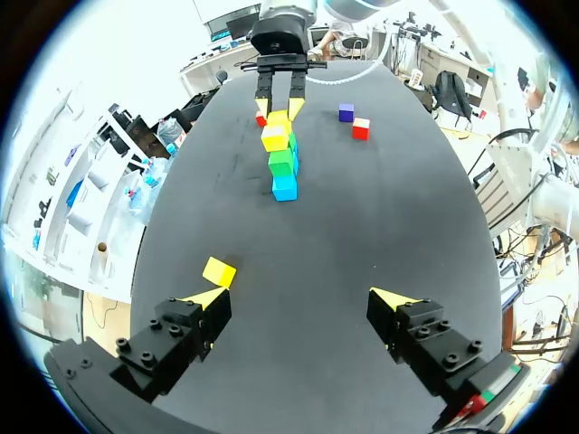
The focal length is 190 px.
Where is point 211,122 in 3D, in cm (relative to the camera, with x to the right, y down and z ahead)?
(-25.8, -29.2, 46.9)

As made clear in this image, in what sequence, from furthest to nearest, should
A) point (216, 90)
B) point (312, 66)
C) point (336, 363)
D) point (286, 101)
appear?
point (216, 90), point (286, 101), point (312, 66), point (336, 363)

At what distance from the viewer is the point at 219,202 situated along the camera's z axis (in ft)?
1.047

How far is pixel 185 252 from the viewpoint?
11.22 inches

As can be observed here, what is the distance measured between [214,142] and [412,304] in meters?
0.487

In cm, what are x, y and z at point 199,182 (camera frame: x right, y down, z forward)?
(-20.6, -8.1, 35.5)

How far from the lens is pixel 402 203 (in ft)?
0.847

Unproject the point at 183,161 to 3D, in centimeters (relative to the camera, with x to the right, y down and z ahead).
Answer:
(-29.4, -15.3, 40.6)

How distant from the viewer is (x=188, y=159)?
1.322 feet

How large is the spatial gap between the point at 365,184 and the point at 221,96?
2.085 feet

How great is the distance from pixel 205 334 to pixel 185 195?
354 millimetres

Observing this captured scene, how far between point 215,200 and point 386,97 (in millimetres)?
495

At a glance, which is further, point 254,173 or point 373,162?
point 254,173

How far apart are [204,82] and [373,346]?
3663mm

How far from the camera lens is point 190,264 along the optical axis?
0.274m

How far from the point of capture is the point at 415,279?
0.681ft

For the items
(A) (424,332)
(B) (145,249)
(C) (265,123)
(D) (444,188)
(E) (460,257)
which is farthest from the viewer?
(C) (265,123)

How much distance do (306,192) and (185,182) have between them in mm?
275

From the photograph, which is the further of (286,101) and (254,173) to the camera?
(286,101)

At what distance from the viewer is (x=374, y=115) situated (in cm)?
36.1

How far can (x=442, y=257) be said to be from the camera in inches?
8.28

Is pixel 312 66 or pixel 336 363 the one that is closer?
pixel 336 363

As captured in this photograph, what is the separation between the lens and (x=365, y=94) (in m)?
0.409
